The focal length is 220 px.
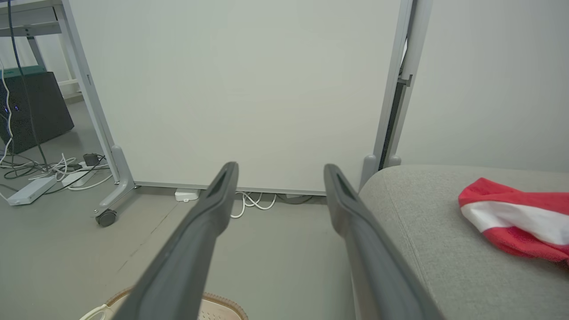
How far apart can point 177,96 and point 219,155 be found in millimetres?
243

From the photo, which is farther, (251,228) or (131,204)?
(131,204)

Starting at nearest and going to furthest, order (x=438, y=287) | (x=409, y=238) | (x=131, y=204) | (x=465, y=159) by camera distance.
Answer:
1. (x=438, y=287)
2. (x=409, y=238)
3. (x=465, y=159)
4. (x=131, y=204)

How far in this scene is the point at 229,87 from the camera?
2.236 feet

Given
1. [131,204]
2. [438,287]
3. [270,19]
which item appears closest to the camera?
[438,287]

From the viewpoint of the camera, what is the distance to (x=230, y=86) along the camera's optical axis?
0.68m

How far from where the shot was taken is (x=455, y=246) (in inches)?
10.35

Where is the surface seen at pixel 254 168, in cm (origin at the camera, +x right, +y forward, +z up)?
(-10.6, 81.2, -3.6)

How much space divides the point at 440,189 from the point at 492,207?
11.1 centimetres

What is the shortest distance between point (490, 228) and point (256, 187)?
2.286 ft

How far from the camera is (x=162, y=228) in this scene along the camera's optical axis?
77.4 cm

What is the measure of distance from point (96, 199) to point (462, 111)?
4.666 ft

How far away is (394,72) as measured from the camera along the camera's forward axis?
613 mm

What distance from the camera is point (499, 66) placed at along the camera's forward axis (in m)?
0.56

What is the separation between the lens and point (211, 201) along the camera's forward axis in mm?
82

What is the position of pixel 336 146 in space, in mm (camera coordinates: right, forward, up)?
(183, 736, 41)

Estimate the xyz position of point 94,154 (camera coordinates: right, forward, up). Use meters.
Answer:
(-1.014, 1.143, 0.022)

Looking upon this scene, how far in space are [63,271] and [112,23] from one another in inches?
29.92

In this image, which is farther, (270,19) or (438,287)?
(270,19)

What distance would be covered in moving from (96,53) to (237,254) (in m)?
0.79

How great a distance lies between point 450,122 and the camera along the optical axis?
655 millimetres

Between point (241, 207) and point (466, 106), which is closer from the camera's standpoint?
point (466, 106)

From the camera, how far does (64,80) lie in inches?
91.24
